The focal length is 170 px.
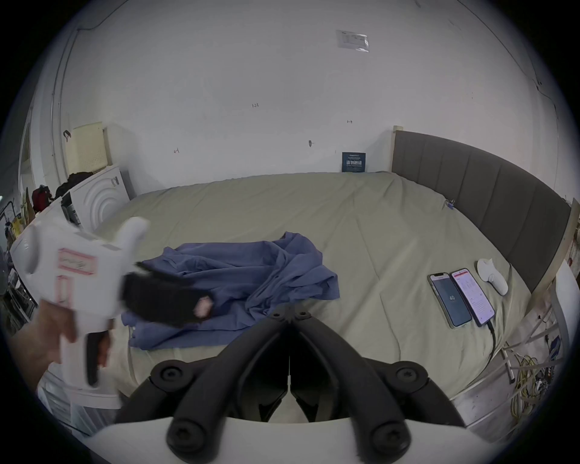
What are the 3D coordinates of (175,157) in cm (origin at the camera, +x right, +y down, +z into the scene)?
(-87.6, -57.4, 104.5)

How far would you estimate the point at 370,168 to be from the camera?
1.125m

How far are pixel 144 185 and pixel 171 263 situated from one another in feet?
4.522

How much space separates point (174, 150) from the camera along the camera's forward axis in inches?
40.09

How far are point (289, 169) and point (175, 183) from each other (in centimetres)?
92.9

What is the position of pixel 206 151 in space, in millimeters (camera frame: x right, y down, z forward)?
(-595, -577, 1044)

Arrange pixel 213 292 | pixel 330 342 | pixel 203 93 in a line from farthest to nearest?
1. pixel 203 93
2. pixel 213 292
3. pixel 330 342

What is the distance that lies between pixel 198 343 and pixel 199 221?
452 mm

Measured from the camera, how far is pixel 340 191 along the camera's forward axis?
710 millimetres

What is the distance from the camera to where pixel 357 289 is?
0.312 m

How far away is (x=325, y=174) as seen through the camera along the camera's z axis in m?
0.981

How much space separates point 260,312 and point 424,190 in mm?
860

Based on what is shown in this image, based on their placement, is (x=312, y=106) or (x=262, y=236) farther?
(x=312, y=106)

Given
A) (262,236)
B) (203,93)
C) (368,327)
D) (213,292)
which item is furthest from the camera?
(203,93)

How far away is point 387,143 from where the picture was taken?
1010 millimetres

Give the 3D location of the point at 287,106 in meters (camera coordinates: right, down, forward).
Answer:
(-0.020, -0.799, 0.907)

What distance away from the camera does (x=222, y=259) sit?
36.4cm

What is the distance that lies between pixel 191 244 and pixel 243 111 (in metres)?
0.952

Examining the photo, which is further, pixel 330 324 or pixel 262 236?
pixel 262 236

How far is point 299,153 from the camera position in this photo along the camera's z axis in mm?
1080

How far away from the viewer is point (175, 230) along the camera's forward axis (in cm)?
52.9

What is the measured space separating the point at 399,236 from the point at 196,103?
1.380 m

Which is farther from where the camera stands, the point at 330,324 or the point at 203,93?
the point at 203,93
